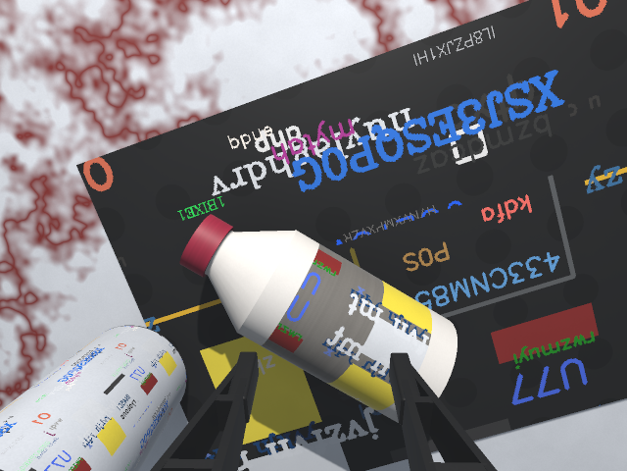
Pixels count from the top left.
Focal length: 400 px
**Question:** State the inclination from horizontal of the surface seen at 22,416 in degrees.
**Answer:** 90

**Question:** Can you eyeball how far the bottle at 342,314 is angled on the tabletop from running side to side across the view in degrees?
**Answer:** 31

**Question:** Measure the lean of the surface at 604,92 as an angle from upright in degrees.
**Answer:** 90

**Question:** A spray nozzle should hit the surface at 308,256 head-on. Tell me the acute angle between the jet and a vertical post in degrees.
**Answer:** 58

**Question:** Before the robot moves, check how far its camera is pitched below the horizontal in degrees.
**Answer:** 80

